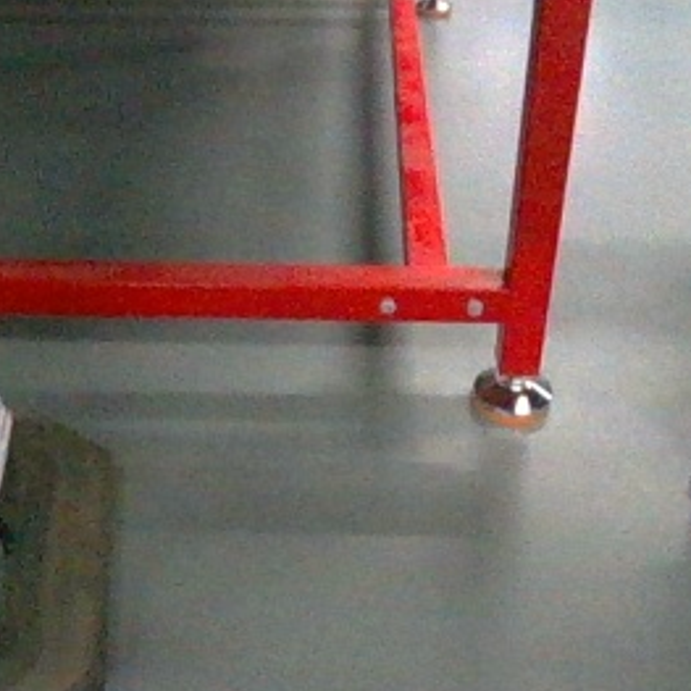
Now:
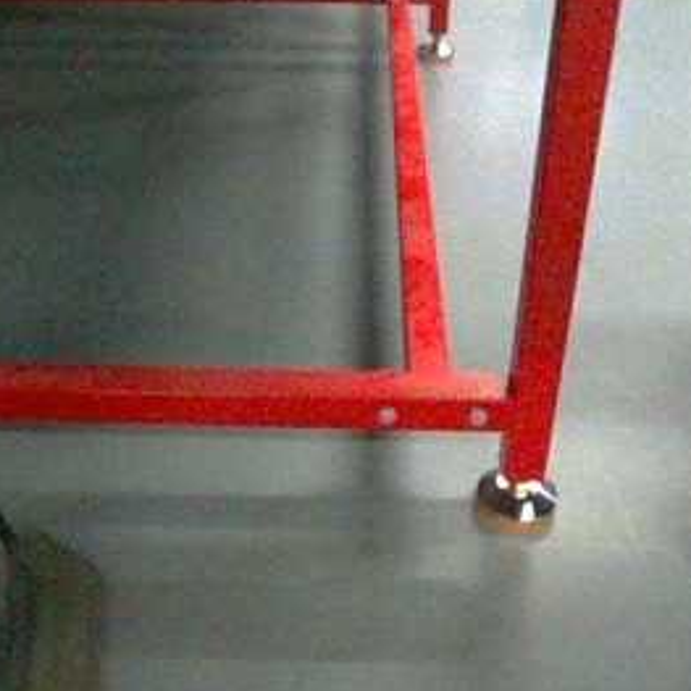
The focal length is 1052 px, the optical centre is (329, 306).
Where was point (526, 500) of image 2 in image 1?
[521, 394]
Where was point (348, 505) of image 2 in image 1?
[350, 402]
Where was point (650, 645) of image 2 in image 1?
[641, 519]
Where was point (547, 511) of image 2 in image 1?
[542, 405]
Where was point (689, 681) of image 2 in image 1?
[678, 551]
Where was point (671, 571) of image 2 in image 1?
[660, 457]
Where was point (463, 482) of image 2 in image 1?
[461, 380]
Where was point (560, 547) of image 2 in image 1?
[555, 438]
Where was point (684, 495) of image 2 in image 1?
[675, 392]
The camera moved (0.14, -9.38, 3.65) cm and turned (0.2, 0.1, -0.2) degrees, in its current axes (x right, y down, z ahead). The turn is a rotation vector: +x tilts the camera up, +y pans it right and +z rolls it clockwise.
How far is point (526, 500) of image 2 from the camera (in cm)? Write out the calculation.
Same point in image 1: (521, 394)
Lens distortion: small
With the camera's turn undone = (521, 394) rotated by (-0.2, -0.1, 0.2) degrees = (519, 398)
Parallax in y = 398 - 500 = -102 px
Pixels from centre = 398 - 306 = 92 px
Depth = (focal length · move down - pixels from centre · move ahead) / parallax = (1052 · (-9.38) - 92 · 3.65) / (-102) = (-9867.76 - 335.8) / (-102) = -10203.56 / (-102) = 100.0 cm
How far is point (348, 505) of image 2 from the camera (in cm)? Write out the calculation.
Same point in image 1: (350, 402)
Lens distortion: small
With the camera's turn undone = (350, 402) rotated by (-0.2, -0.1, 0.2) degrees = (348, 406)
Parallax in y = 406 - 505 = -99 px
Pixels from centre = 406 - 306 = 100 px
Depth = (focal length · move down - pixels from centre · move ahead) / parallax = (1052 · (-9.38) - 100 · 3.65) / (-99) = (-9867.76 - 365) / (-99) = -10232.76 / (-99) = 103.4 cm
